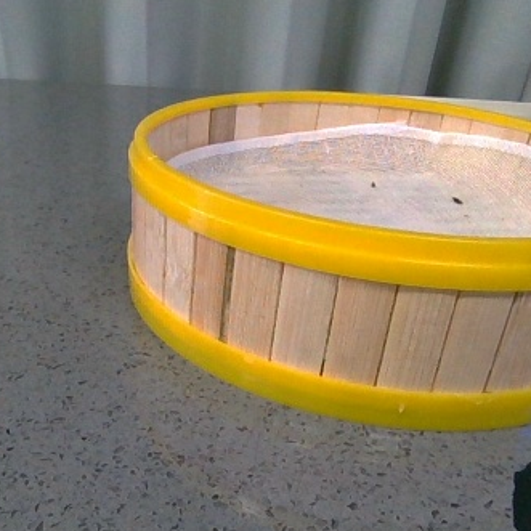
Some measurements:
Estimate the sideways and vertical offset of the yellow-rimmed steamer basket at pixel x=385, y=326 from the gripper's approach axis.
2.1 in to the right / 0.9 in down
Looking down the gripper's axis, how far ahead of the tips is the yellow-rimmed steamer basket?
3.9 in
